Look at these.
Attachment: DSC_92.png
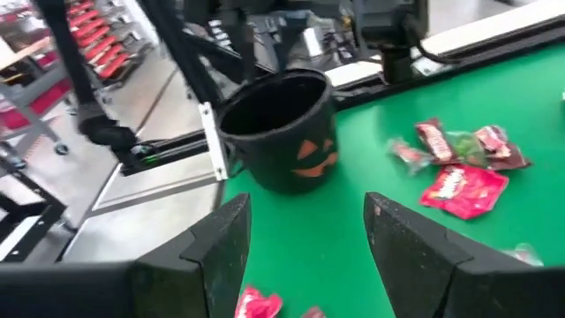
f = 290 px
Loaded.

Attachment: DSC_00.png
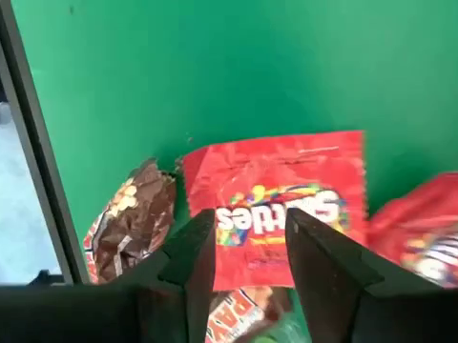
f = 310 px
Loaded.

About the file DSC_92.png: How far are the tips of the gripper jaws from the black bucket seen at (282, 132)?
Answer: 9.0 inches
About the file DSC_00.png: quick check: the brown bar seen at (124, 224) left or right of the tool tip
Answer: left
